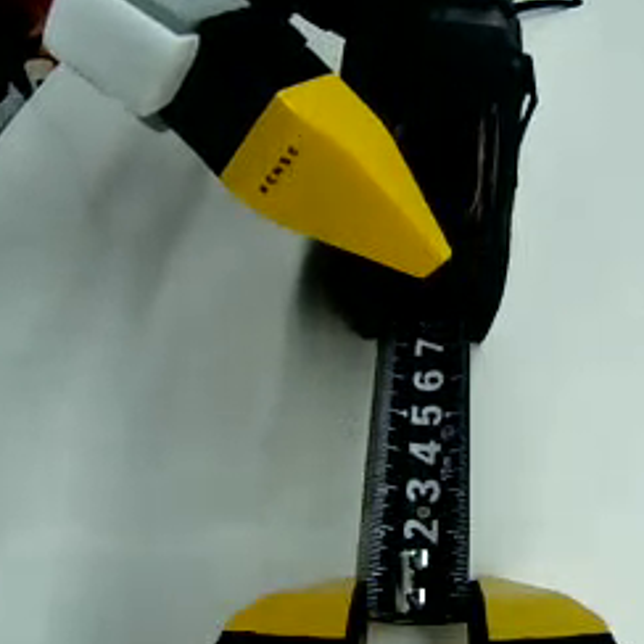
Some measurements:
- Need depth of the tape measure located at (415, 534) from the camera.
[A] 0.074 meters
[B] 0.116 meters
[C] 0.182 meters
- B
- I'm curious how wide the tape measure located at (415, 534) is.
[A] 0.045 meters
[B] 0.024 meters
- B
